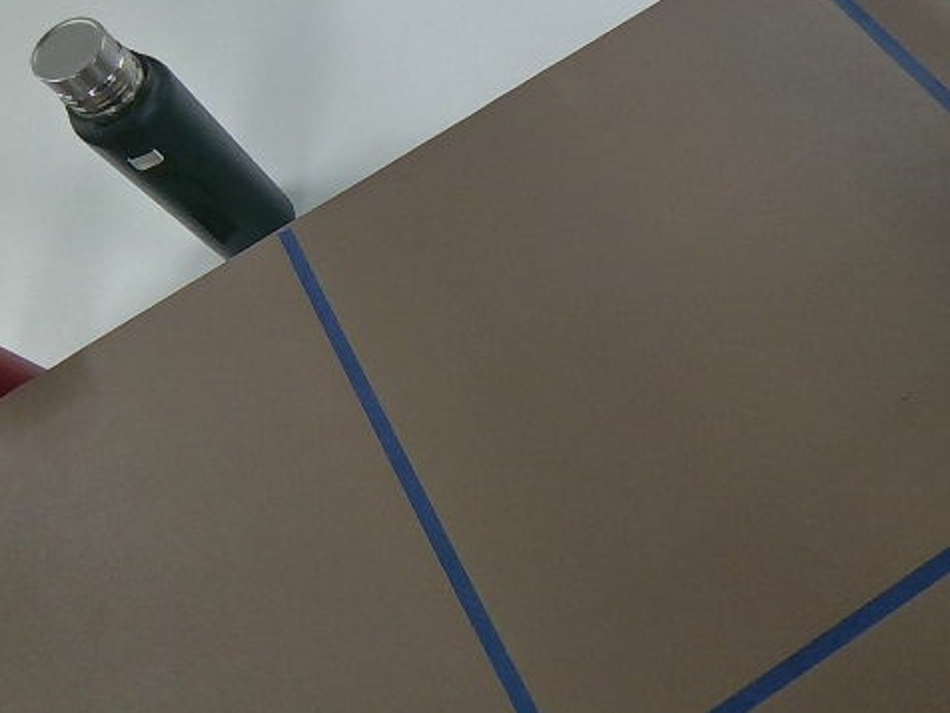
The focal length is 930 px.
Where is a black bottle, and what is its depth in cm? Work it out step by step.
Position in the image: (130, 106)
Edge pixels: (123, 173), (196, 99)
Span in the image = √((196 − 123)² + (173 − 99)²) = 104 px
True span ≈ 6.8 cm
Distance = focal length × true span / span in the image = 930 × 6.8 / 104 = 60.8 cm
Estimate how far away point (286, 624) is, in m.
0.52
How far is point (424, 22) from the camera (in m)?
0.82
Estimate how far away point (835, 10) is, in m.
0.62
